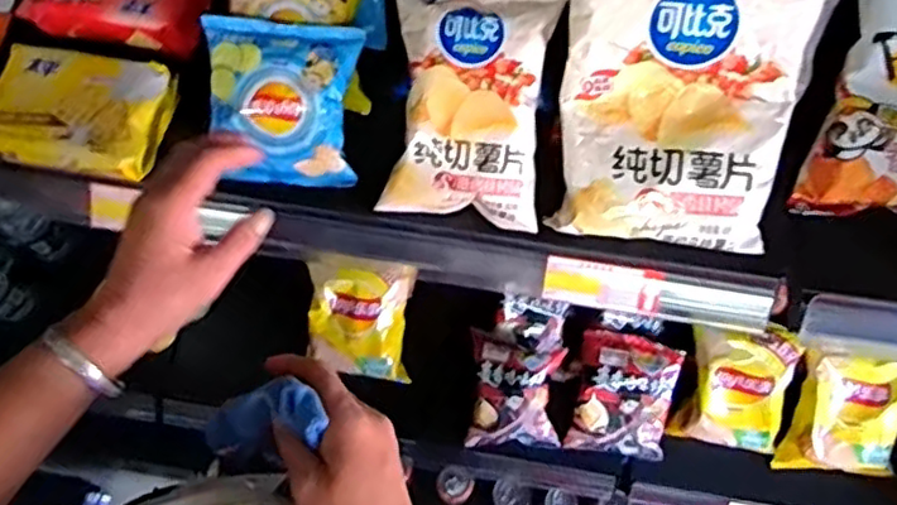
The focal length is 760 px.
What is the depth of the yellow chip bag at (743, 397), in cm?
104.5
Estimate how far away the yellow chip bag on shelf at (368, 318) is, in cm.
109.2
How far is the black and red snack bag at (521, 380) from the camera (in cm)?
107.1
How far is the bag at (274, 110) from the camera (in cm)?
60.9
